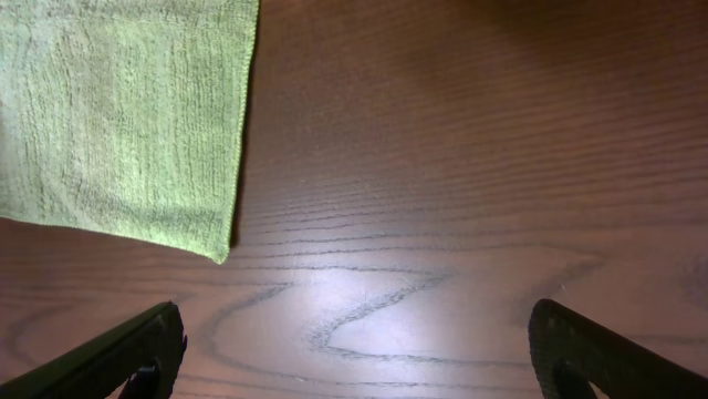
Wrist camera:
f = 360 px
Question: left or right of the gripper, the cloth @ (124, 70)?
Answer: left

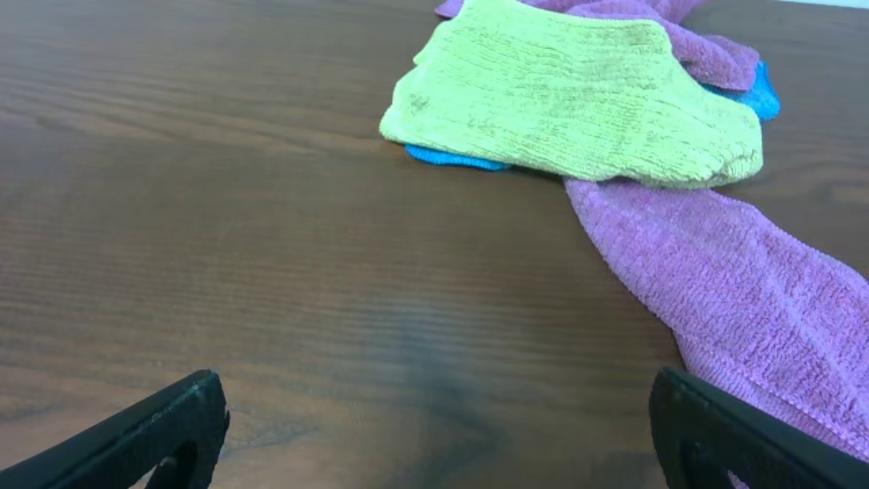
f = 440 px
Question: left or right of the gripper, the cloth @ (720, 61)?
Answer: right

